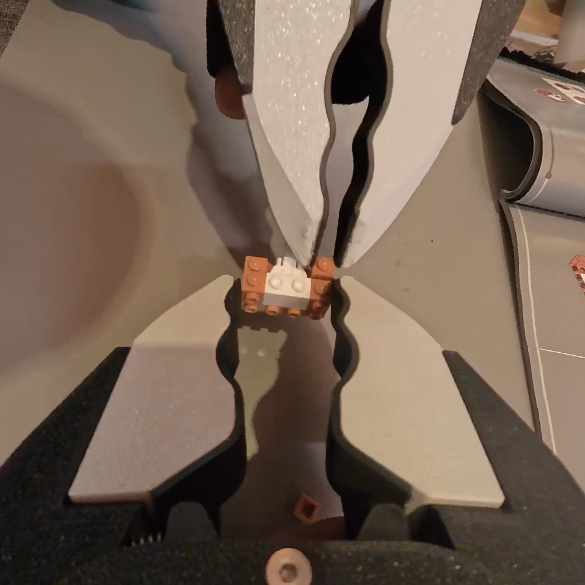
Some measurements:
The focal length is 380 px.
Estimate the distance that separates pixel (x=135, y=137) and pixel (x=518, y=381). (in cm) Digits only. 23.5
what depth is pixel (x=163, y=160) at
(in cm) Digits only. 21.0
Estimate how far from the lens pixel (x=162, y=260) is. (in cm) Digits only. 18.1
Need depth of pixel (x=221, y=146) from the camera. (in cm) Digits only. 22.2
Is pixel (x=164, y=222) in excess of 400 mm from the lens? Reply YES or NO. NO.
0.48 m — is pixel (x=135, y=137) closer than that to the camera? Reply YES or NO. YES.
